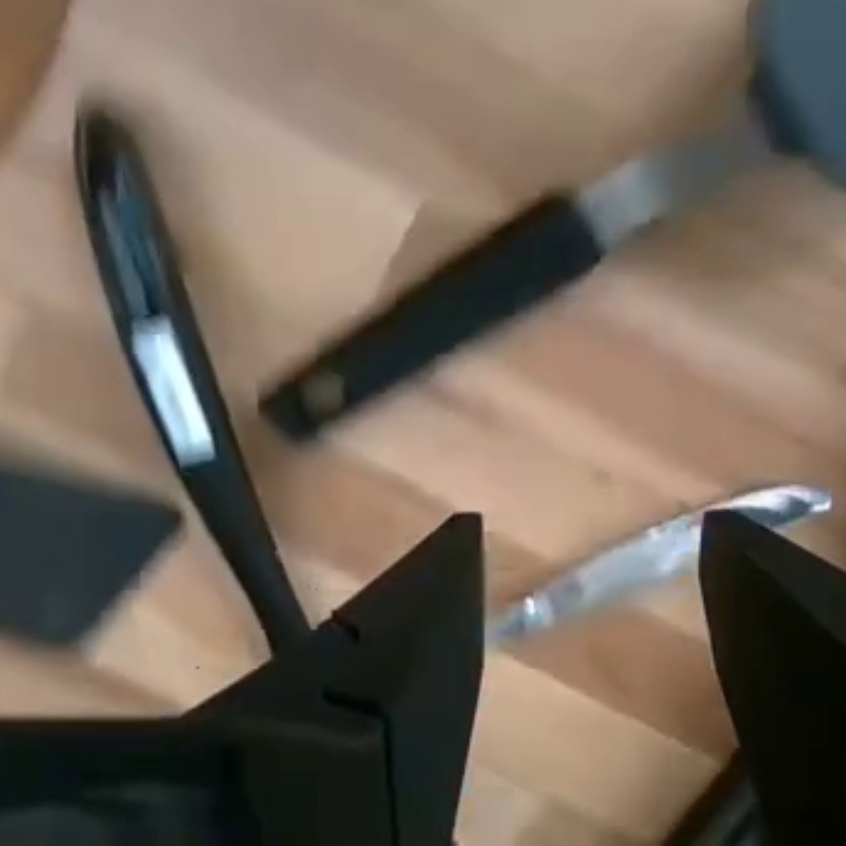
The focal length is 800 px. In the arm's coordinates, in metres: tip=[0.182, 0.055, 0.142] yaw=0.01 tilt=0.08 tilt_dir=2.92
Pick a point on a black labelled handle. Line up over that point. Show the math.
Black labelled handle: at (539, 254)
Where the gripper would land: (601, 306)
Gap right in the image ≈ -0.019 m
Gap up in the image ≈ 0.016 m
Image right, in the arm's axes = (cos(yaw), sin(yaw)) = (cos(0.01), sin(0.01)) = (1.000, 0.010)
Image up, in the arm's axes = (-sin(yaw), cos(yaw)) = (-0.010, 1.000)
Move = gap right · image right + gap up · image up = -0.019 · (1.000, 0.010) + 0.016 · (-0.010, 1.000) = (-0.019, 0.016) m
Goal = tip + move = (0.182, 0.055) + (-0.019, 0.016) = (0.163, 0.071) m
Distance to move = √((-0.019)² + 0.016²) = 0.025 m
Lined up already (within 0.02 m)? 0.025 ≥ 0.02, so no
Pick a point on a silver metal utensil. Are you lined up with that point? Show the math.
Silver metal utensil: at (652, 559)
Where the gripper would land: (601, 306)
Gap right in the image ≈ 0.020 m
Gap up in the image ≈ -0.087 m
Image right, in the arm's axes = (cos(yaw), sin(yaw)) = (cos(0.01), sin(0.01)) = (1.000, 0.010)
Image up, in the arm's axes = (-sin(yaw), cos(yaw)) = (-0.010, 1.000)
Move = gap right · image right + gap up · image up = 0.020 · (1.000, 0.010) + (-0.087) · (-0.010, 1.000) = (0.021, -0.087) m
Goal = tip + move = (0.182, 0.055) + (0.021, -0.087) = (0.203, -0.032) m
Distance to move = √(0.021² + (-0.087)²) = 0.089 m
Lined up (within 0.02 m)? 0.089 ≥ 0.02, so no
